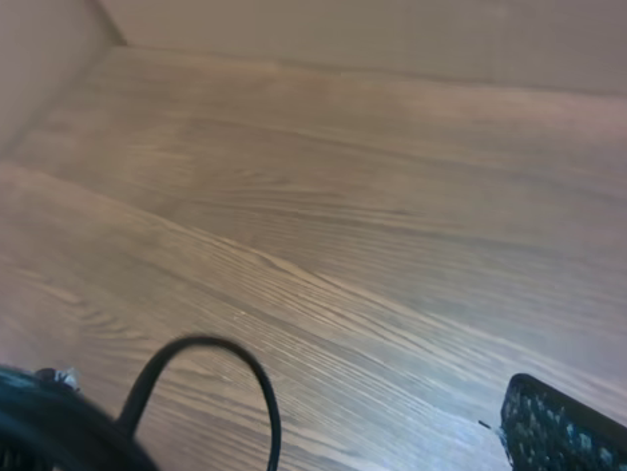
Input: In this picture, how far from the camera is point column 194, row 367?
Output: The distance from the camera to point column 194, row 367 is 0.513 m.
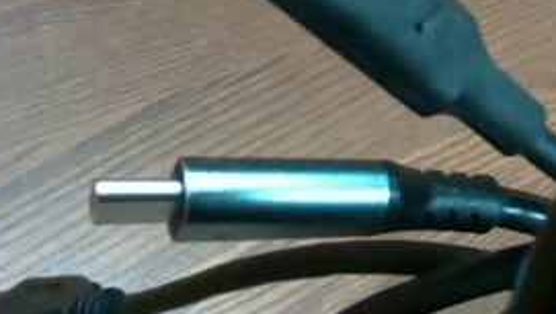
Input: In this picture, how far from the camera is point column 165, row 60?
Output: The distance from the camera to point column 165, row 60 is 0.505 m.
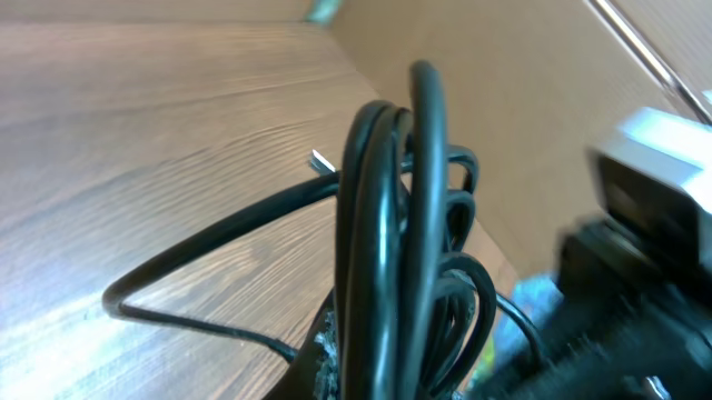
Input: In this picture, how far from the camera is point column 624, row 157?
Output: The distance from the camera to point column 624, row 157 is 0.123 m.
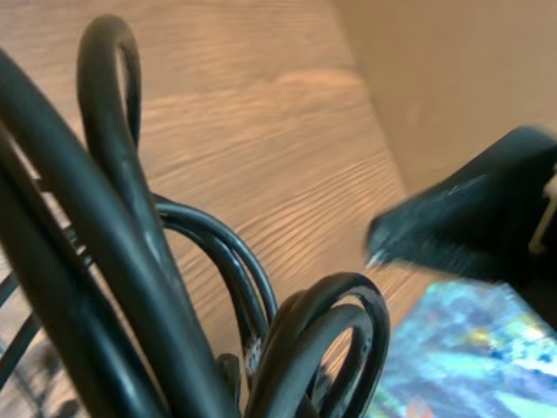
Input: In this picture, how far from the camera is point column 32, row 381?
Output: The distance from the camera to point column 32, row 381 is 0.354 m.
